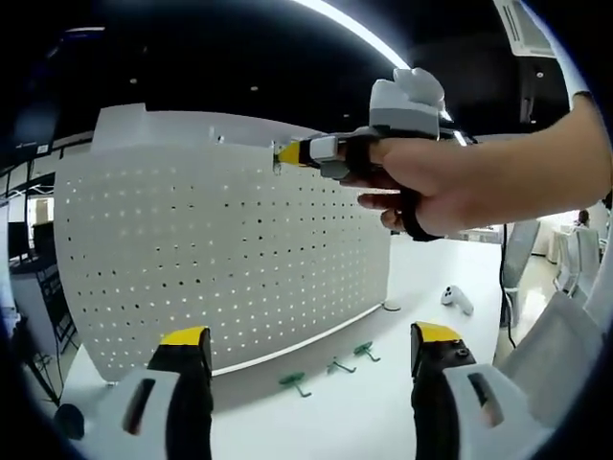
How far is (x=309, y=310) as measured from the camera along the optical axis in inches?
14.89

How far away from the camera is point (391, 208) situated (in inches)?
8.10

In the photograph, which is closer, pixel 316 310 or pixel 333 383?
pixel 333 383

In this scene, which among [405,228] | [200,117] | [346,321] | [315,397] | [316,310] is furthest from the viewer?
[200,117]

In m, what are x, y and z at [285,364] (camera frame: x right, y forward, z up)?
(-0.043, 0.313, -0.237)

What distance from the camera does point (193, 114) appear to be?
6.897 feet

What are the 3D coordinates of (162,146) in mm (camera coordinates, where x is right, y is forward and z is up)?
(-199, 202, 120)

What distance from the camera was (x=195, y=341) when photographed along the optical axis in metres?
0.08

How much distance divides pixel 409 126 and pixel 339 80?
2.82 metres

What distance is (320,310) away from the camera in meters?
0.40

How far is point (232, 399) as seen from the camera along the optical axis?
21.6 cm

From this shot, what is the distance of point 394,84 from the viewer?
13.7 centimetres

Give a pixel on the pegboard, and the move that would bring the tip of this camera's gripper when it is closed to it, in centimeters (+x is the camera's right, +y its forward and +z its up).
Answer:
[220,259], offset (-12.5, 14.7, 1.5)

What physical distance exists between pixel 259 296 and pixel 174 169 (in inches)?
9.16

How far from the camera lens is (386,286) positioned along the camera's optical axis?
54.6 centimetres

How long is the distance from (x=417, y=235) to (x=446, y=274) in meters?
0.77

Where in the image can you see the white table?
(383, 412)

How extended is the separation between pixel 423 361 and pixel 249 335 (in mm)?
307

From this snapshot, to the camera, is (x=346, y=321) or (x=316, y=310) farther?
(x=346, y=321)
